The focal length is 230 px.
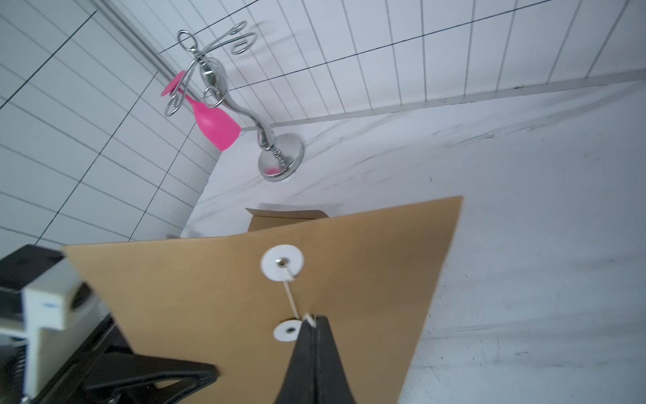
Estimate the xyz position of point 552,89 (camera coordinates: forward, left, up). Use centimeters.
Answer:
(42.2, -44.7, 19.6)

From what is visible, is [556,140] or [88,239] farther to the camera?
[88,239]

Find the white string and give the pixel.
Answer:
(292,297)

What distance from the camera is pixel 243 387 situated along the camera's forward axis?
0.190 metres

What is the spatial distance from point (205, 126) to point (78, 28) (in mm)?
397

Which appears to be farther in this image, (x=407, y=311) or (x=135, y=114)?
(x=135, y=114)

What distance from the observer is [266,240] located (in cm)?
12.0

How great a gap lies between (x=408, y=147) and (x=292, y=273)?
0.462 m

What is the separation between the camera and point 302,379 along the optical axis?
0.063 m

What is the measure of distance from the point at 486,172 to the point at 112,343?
54.5cm

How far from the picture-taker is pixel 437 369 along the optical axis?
319 millimetres

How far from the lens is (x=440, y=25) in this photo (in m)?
0.406

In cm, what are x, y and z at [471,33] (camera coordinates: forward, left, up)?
(39.9, -28.0, 27.8)

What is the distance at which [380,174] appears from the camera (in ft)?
1.659

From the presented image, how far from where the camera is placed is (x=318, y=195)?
1.822ft

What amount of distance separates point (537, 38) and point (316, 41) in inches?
15.75

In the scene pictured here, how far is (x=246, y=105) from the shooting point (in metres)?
0.770
